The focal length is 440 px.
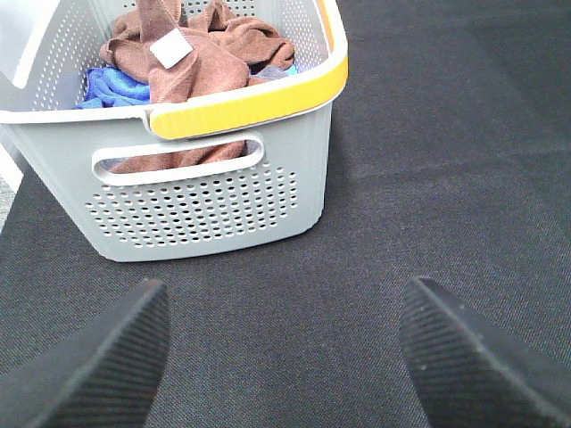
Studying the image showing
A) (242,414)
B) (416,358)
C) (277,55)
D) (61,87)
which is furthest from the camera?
(277,55)

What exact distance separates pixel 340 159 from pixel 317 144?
0.523 feet

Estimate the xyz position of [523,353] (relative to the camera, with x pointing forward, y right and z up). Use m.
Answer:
(0.081, 0.044, -0.029)

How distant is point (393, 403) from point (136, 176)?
25.7 centimetres

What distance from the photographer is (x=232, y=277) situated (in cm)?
41.2

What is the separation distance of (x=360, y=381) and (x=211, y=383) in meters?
0.12

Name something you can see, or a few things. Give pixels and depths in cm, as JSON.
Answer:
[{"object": "grey basket", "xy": [206, 209], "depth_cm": 36.9}, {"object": "blue cloth", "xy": [111, 86], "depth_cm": 47.9}]

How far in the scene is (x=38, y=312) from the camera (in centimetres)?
39.9

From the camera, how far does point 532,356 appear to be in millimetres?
80

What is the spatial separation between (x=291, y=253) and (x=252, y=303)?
62 millimetres

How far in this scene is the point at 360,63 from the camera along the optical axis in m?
0.63

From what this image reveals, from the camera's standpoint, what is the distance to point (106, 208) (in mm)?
353

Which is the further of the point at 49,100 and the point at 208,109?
the point at 49,100

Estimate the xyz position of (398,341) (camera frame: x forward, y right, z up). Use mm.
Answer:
(365, 94, -122)

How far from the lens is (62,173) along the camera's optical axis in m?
0.32

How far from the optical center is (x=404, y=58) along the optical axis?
63.0cm

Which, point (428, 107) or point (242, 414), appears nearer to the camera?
point (242, 414)

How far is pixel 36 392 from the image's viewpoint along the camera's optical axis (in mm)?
67
